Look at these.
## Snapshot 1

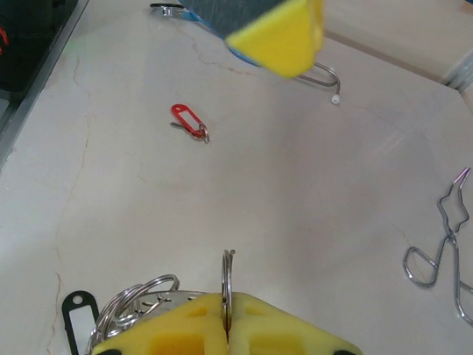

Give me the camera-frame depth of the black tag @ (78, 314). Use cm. 22.1
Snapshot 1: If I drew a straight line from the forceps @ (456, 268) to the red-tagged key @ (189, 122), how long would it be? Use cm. 34.5
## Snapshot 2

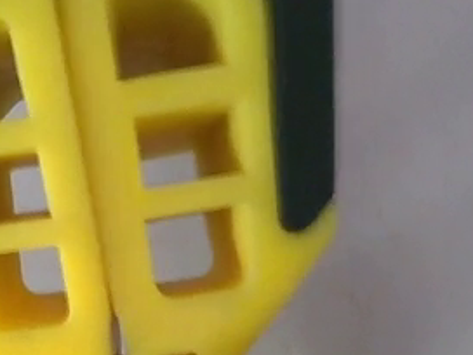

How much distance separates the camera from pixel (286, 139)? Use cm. 7.3
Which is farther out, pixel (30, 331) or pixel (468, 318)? pixel (468, 318)
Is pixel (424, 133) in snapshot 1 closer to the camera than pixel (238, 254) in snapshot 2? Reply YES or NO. NO.
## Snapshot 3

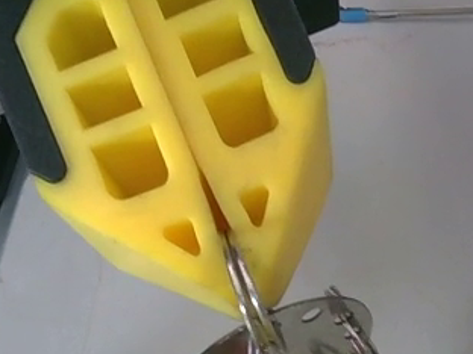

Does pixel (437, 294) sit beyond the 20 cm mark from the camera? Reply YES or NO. YES.
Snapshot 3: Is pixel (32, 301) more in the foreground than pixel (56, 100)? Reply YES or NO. NO.
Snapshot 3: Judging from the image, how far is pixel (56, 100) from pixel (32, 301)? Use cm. 23.7
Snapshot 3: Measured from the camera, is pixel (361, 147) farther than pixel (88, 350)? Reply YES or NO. YES.
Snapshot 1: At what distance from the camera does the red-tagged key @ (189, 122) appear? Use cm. 36.9
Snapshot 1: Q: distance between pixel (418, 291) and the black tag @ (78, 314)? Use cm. 32.2
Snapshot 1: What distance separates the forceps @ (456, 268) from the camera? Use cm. 39.8
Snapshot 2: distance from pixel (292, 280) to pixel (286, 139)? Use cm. 1.7
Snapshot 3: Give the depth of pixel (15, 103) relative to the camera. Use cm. 10.1
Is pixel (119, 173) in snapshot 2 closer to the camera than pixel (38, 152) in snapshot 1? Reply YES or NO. YES.
